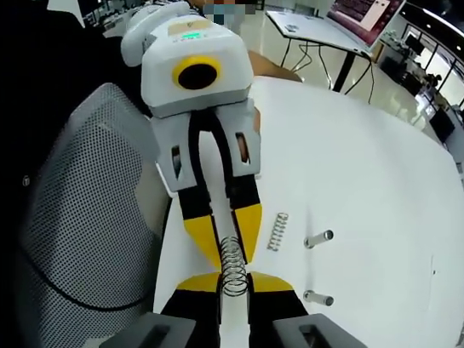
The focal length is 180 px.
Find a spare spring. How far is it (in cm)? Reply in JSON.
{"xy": [278, 231], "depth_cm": 23.3}
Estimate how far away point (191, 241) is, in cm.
23.5
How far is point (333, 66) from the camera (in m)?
0.715
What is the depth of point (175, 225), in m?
0.245
